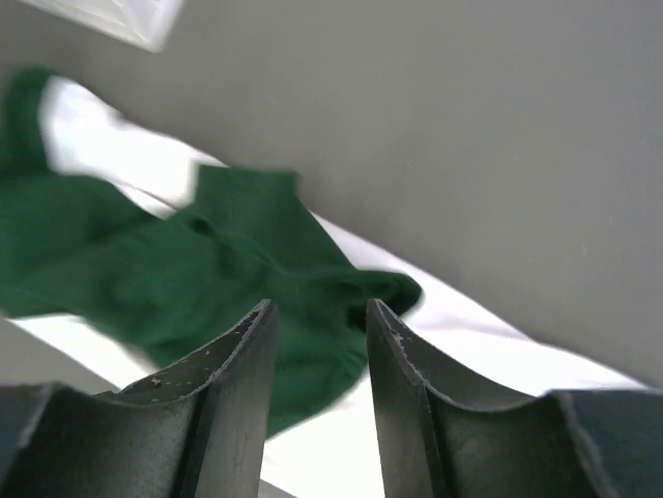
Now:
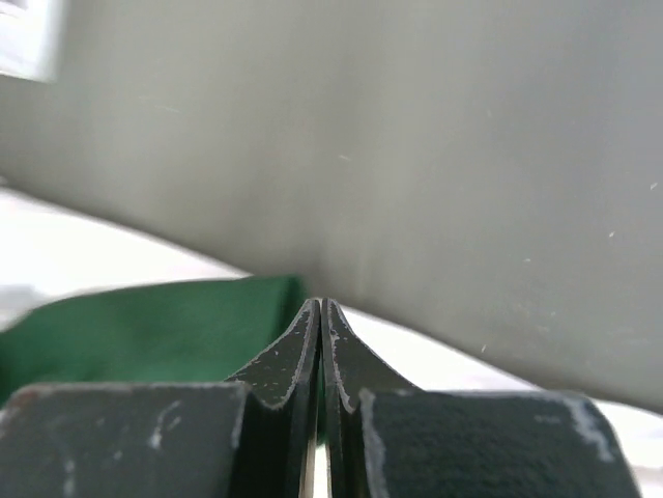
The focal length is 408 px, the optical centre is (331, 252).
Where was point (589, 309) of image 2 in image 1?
[571, 298]
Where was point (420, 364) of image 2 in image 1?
[457, 322]
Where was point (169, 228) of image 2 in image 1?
hidden
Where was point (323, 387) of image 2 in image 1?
on the gripper
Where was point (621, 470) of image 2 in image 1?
on the gripper
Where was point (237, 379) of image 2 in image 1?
on the gripper
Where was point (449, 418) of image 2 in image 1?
on the gripper
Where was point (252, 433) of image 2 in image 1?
on the gripper
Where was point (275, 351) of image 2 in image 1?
on the gripper
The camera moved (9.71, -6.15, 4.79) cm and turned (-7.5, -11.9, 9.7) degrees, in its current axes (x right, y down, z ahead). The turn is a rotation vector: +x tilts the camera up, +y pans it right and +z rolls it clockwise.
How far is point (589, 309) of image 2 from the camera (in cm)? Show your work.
Match in image 1: (571, 298)
Lens distortion: small
With the camera's turn undone = (571, 298) rotated by (7.5, 11.9, -9.7) degrees = (703, 192)
Parallax in y = 192 - 309 = -117 px
Pixels from centre = 192 - 252 = -60 px
Depth = (focal length * move down - pixels from centre * move ahead) / parallax = (408 * (-6.15) - (-60) * 4.79) / (-117) = (-2509.2 - (-287.4)) / (-117) = -2221.8 / (-117) = 19.0 cm
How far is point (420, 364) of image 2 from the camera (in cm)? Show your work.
Match in image 1: (457, 322)
Lens distortion: small
With the camera's turn undone = (457, 322) rotated by (7.5, 11.9, -9.7) degrees = (562, 240)
Parallax in x = 562 - 420 = 142 px
Pixels from centre = 562 - 331 = 231 px
Depth = (focal length * move right - pixels from centre * move ahead) / parallax = (408 * 9.71 - 231 * 4.79) / 142 = (3961.68 - 1106.49) / 142 = 2855.19 / 142 = 20.1 cm
